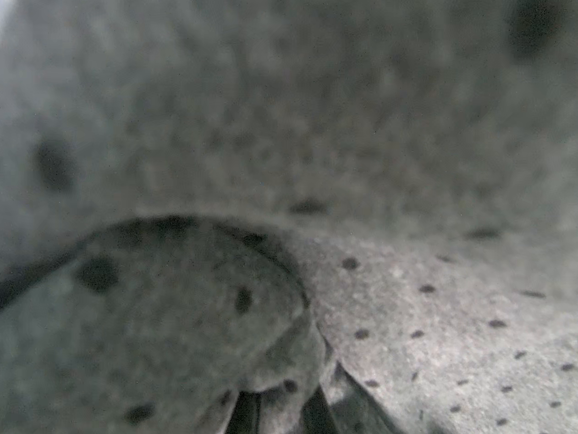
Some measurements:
Estimate the camera's range to the surface at [360, 297]. Reply in plain English.
From the viewpoint of this photo, the surface at [360, 297] is 94 millimetres away.
Please tell me the depth of the surface at [327, 342] as seen from the camera. Reply in plain English.
The distance between the camera and the surface at [327, 342] comes out to 104 millimetres.
Looking at this photo, what's the depth of the surface at [439, 425]? Reply in plain English.
The surface at [439, 425] sits 141 millimetres from the camera.
